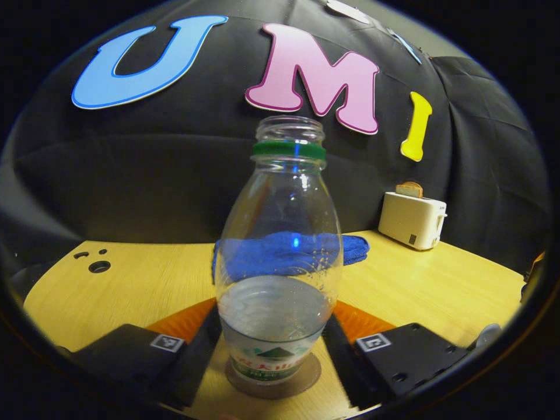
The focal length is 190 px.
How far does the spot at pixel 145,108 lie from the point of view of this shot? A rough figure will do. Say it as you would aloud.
twenty-three centimetres
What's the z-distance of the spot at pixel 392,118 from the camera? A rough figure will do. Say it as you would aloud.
forty-three centimetres
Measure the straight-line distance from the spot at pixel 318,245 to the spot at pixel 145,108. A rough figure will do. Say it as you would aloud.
thirty-eight centimetres
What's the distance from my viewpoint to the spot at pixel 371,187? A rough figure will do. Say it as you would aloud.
fifty centimetres
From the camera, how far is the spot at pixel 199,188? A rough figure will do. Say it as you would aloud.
thirty-six centimetres
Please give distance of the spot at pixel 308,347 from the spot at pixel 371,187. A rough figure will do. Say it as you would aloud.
fifty-two centimetres
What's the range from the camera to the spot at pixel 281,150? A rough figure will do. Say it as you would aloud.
eight centimetres
